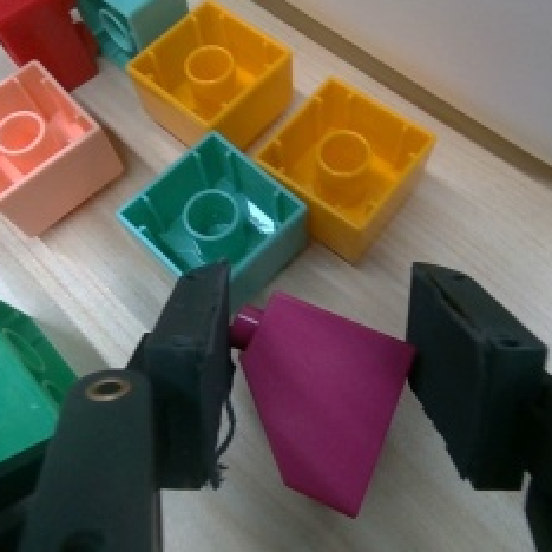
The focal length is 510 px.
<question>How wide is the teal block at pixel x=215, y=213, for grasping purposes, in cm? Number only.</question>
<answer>3.5</answer>
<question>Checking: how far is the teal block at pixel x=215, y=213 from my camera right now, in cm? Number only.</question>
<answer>12.6</answer>
